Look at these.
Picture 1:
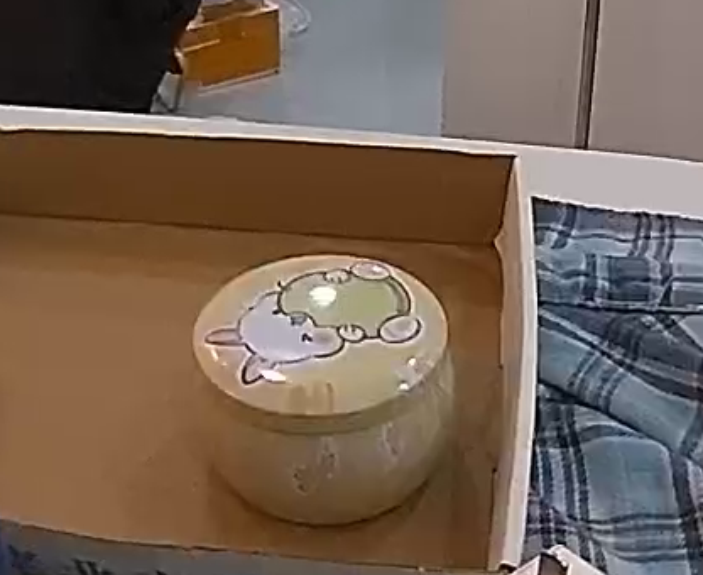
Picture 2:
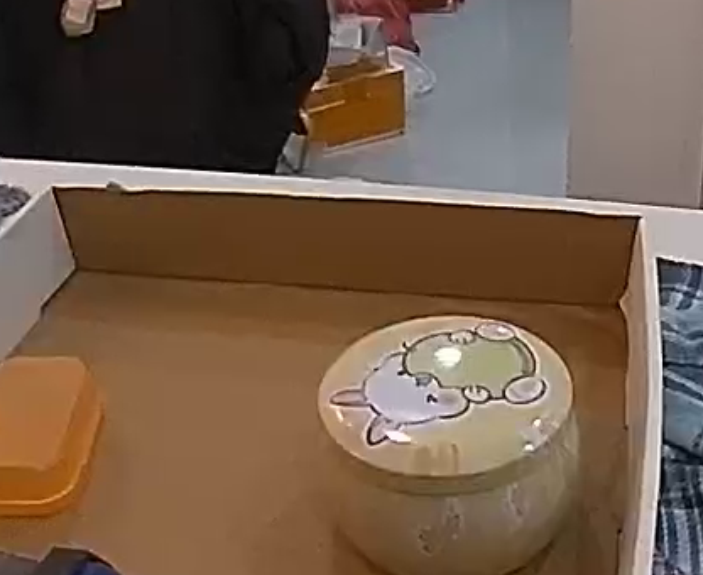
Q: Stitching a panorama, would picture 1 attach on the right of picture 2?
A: yes
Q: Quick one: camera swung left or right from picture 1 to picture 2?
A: left
